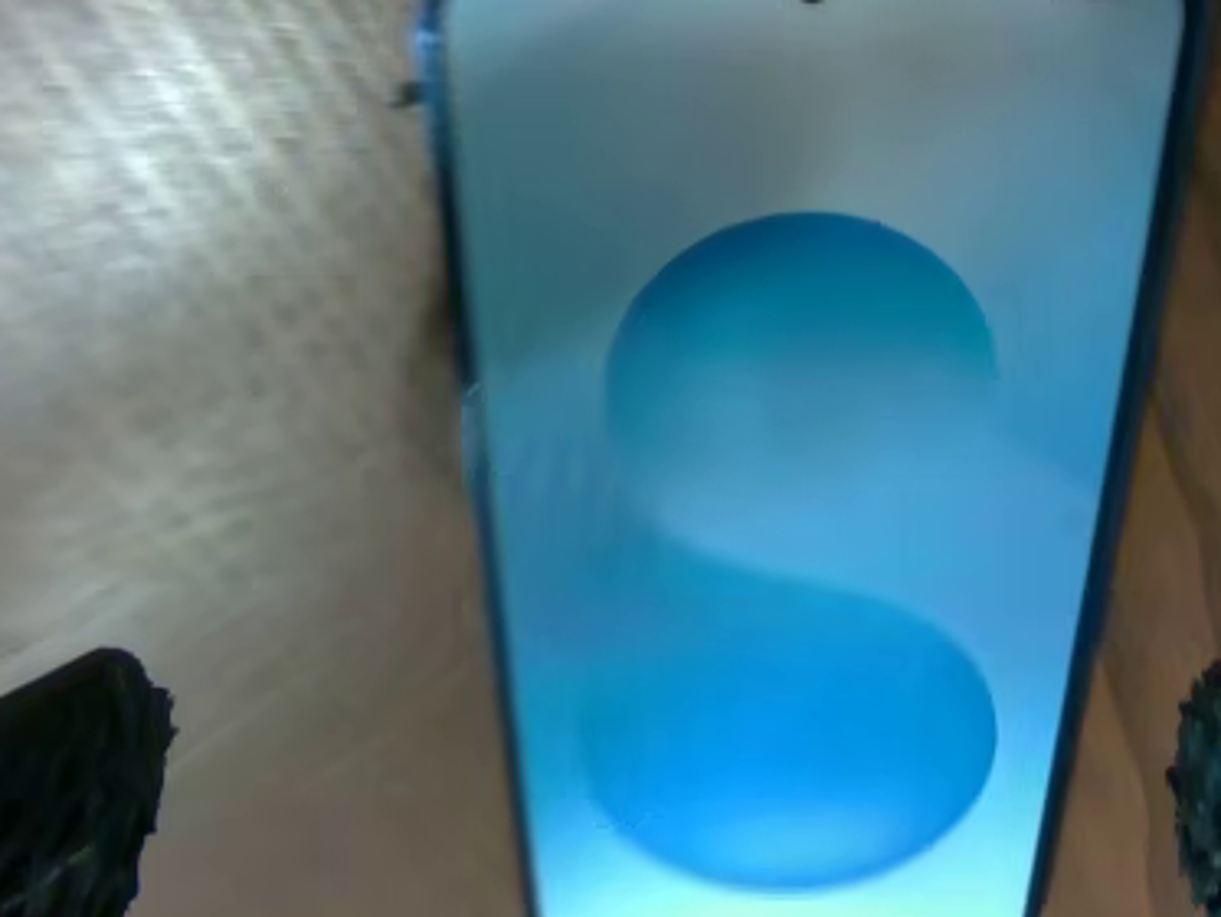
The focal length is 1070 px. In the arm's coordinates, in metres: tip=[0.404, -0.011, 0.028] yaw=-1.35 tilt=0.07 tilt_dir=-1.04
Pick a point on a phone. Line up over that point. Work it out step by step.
Phone: pixel (813, 142)
Spot straight below the gripper: (652, 511)
Gap right in the image ≈ 0.016 m
Gap up in the image ≈ 0.044 m
Image right, in the arm's axes = (cos(yaw), sin(yaw)) = (cos(-1.35), sin(-1.35)) = (0.219, -0.976)
Image up, in the arm's axes = (-sin(yaw), cos(yaw)) = (0.976, 0.219)
Move = gap right · image right + gap up · image up = 0.016 · (0.219, -0.976) + 0.044 · (0.976, 0.219) = (0.046, -0.006) m
Goal = tip + move = (0.404, -0.011) + (0.046, -0.006) = (0.450, -0.017) m
Distance to move = √(0.046² + (-0.006)²) = 0.046 m
Lined up before the move (within 0.02 m)? 0.046 ≥ 0.02, so no
